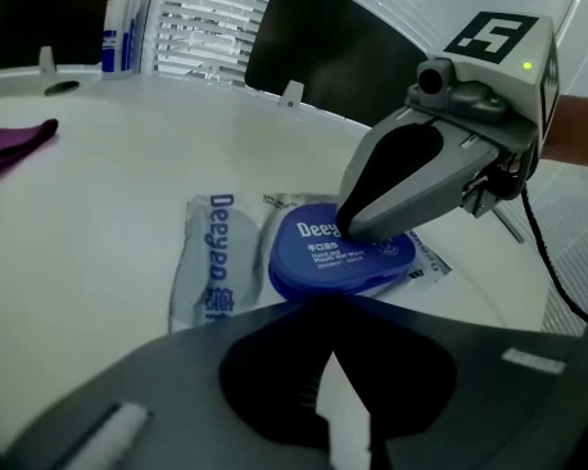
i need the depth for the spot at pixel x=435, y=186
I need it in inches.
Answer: It's roughly 3.1 in from the lens.
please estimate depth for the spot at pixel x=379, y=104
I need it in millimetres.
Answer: Roughly 381 mm from the viewpoint.
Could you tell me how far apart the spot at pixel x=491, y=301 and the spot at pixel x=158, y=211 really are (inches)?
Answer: Estimated: 17.4 in.
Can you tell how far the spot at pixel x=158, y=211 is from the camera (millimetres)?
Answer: Roughly 132 mm from the viewpoint.
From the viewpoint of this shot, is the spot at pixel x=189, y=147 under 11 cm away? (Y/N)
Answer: N
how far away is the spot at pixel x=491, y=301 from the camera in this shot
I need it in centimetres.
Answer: Its depth is about 21.6 cm.
